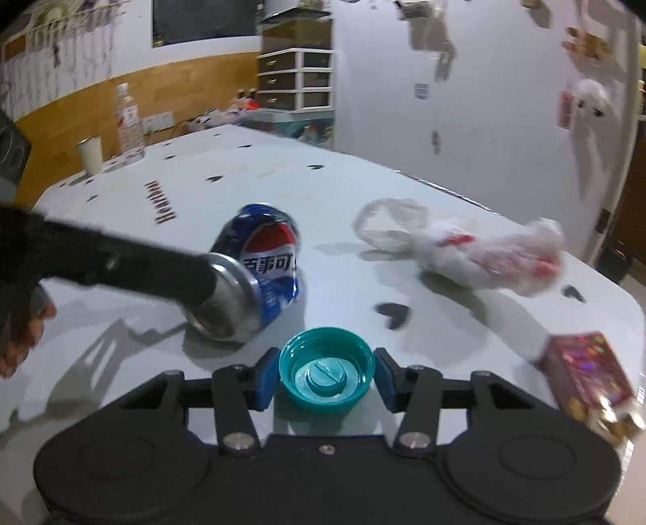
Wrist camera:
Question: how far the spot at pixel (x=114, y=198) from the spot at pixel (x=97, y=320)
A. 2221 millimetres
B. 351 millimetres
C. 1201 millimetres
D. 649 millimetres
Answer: B.

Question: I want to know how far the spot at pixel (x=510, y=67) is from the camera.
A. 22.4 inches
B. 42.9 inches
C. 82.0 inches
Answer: A.

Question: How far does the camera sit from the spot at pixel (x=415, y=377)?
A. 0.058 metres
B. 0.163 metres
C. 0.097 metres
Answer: C.

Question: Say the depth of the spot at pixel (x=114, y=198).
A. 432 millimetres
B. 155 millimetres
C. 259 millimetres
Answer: A.

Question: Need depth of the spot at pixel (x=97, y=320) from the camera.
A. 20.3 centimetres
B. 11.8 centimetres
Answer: A.

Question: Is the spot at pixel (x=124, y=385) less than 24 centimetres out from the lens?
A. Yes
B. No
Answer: A.

